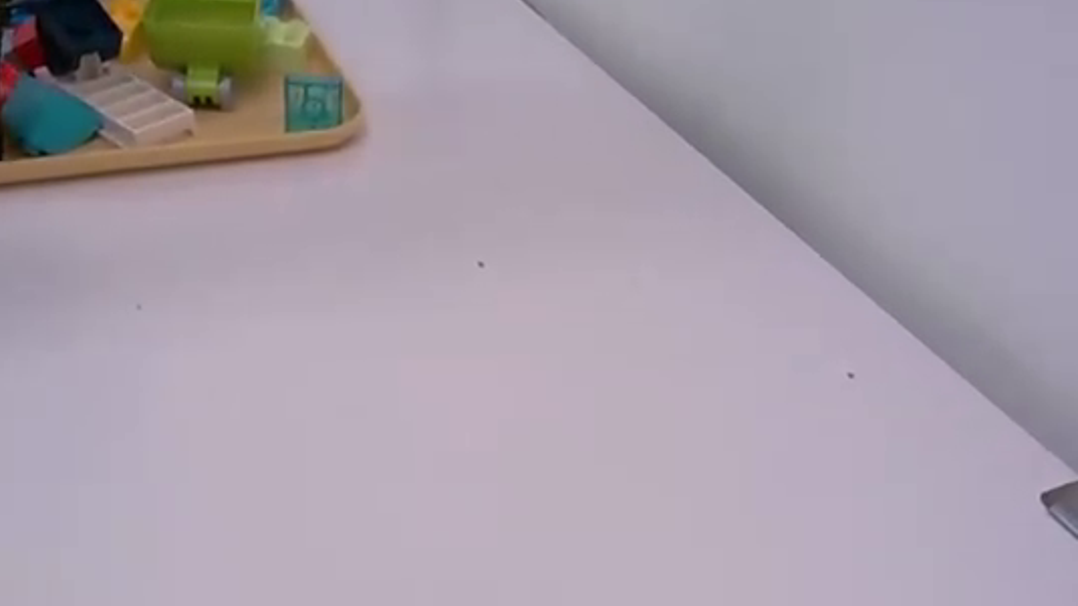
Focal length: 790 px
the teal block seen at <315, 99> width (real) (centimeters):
3.3
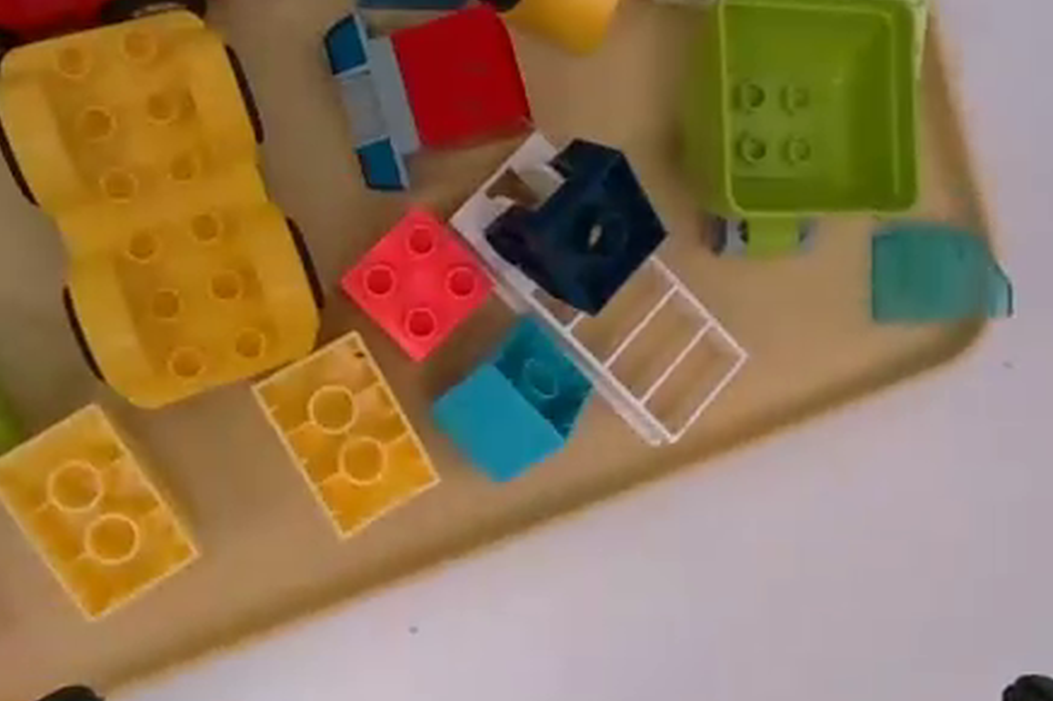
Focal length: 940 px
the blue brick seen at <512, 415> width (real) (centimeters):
4.2
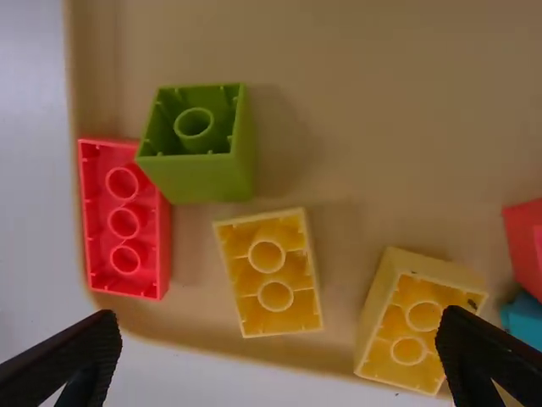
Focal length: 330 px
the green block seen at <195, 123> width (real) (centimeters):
4.0
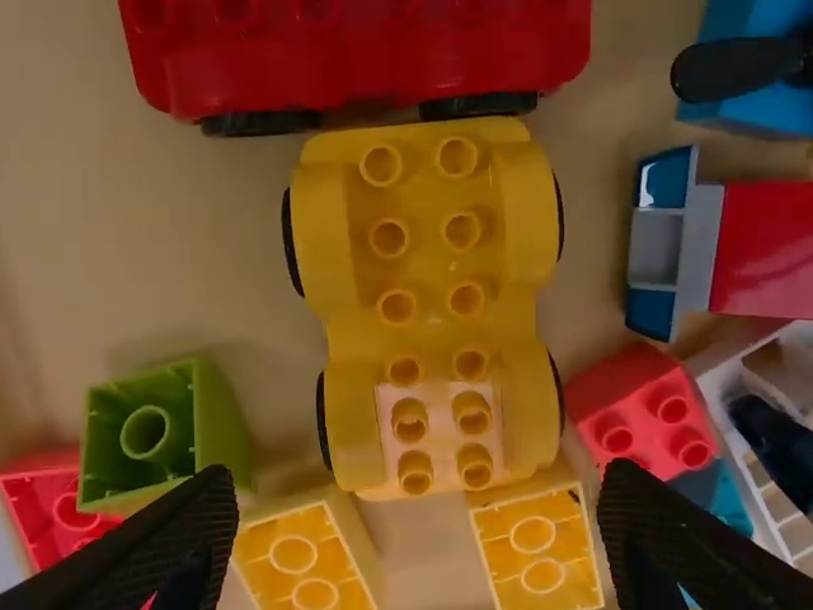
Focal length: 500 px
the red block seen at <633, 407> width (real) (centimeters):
3.3
